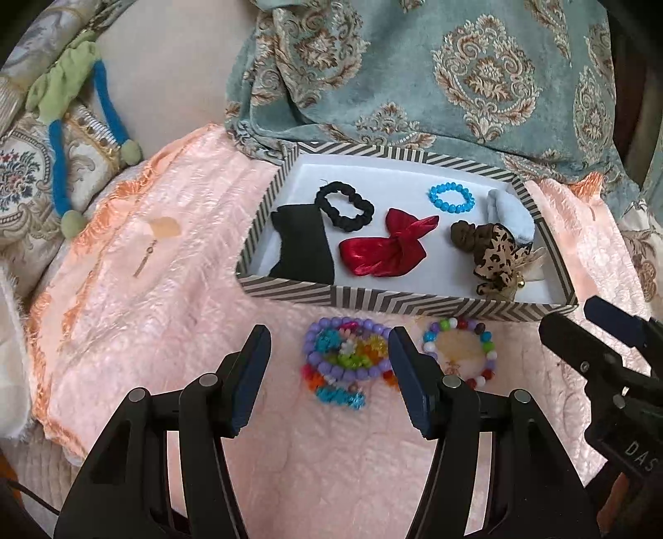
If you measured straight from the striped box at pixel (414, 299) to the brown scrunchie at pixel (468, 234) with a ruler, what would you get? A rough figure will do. around 12 cm
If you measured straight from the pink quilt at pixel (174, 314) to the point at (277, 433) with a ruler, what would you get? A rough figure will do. around 13 cm
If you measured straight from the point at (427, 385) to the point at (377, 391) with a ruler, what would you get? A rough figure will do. around 11 cm
